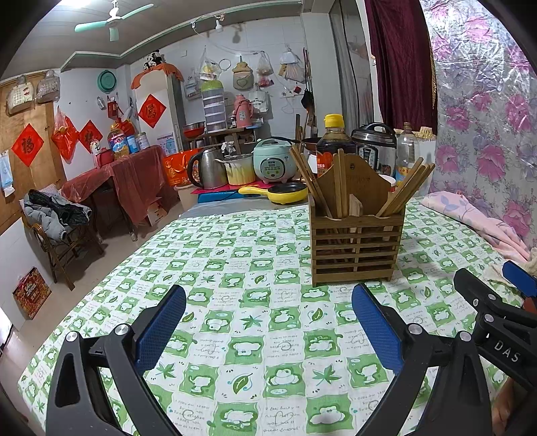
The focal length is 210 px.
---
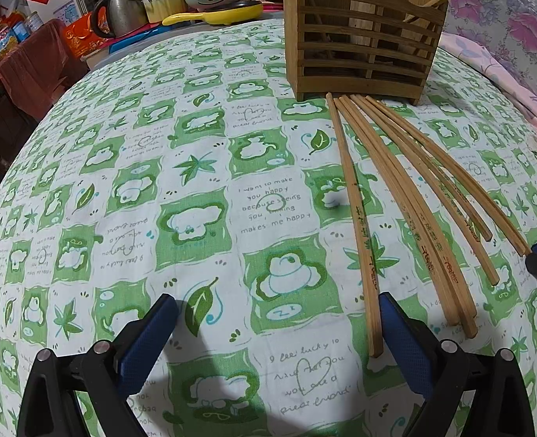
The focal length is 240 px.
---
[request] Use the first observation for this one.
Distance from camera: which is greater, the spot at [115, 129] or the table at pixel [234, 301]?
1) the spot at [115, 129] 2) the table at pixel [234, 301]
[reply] 1
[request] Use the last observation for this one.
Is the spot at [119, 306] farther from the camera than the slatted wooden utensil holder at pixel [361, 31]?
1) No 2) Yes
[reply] 1
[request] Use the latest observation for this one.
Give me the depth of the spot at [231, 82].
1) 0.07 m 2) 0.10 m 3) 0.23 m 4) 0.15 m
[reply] 3
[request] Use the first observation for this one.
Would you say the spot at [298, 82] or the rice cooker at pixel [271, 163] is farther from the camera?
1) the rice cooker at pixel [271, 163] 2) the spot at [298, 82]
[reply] 2
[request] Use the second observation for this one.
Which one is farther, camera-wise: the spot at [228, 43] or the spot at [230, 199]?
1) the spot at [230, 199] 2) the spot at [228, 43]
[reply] 2
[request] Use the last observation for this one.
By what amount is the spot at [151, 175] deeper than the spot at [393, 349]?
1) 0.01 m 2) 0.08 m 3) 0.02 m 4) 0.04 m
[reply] 2
